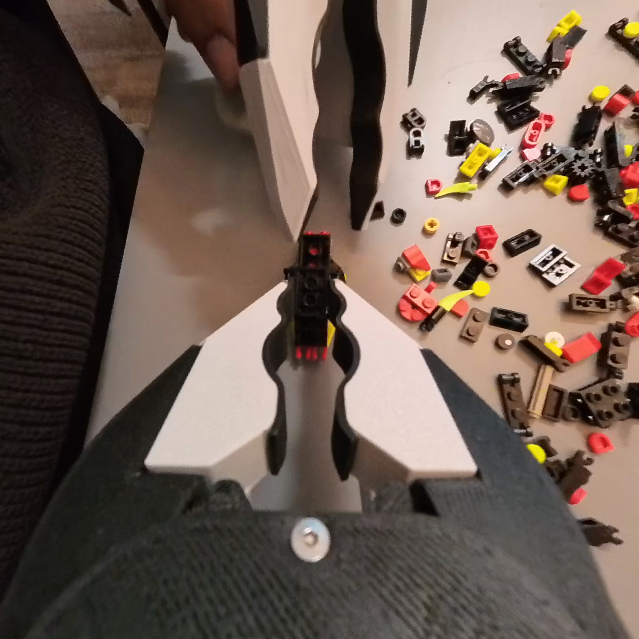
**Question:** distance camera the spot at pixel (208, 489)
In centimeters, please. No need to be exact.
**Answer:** around 6 centimeters

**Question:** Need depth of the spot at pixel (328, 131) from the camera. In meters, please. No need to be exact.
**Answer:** around 0.16 meters

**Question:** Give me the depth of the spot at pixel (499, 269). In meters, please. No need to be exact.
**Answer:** around 0.17 meters

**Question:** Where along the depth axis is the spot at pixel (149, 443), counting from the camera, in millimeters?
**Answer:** around 67 millimeters

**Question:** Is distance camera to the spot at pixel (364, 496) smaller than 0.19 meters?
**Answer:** yes

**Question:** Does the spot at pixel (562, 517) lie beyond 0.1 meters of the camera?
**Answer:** no

